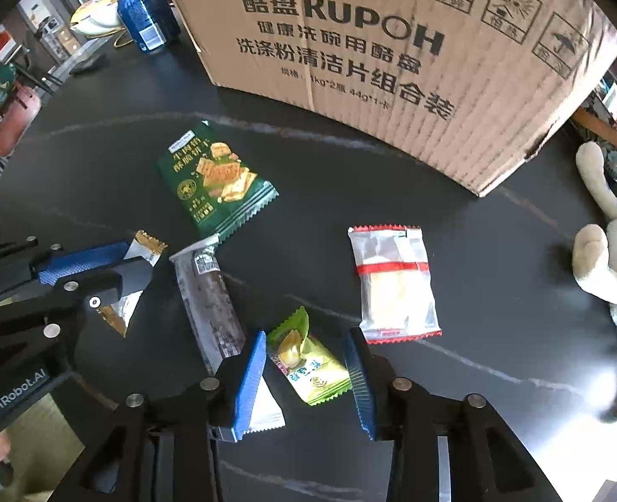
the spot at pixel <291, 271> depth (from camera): 14.0 centimeters
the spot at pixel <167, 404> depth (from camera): 6.1 centimeters
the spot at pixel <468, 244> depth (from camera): 13.8 centimeters
